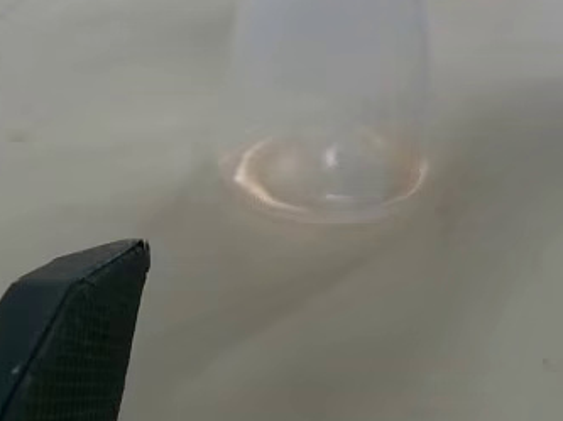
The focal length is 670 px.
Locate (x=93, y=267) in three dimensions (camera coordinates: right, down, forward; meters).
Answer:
(-0.024, 0.007, 0.085)

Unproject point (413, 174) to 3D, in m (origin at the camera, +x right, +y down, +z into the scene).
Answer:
(0.052, -0.014, 0.259)

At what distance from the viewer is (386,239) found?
23.2cm

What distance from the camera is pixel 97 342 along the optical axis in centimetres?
8.1

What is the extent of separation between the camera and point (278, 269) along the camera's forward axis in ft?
0.73

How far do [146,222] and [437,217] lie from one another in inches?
4.17

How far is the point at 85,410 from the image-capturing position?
0.249ft

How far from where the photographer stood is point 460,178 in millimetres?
258

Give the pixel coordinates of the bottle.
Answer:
(328, 39)

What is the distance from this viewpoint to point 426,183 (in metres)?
0.26

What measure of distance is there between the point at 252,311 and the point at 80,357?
0.13m

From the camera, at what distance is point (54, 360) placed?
0.07m

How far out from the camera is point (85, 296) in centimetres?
7.8
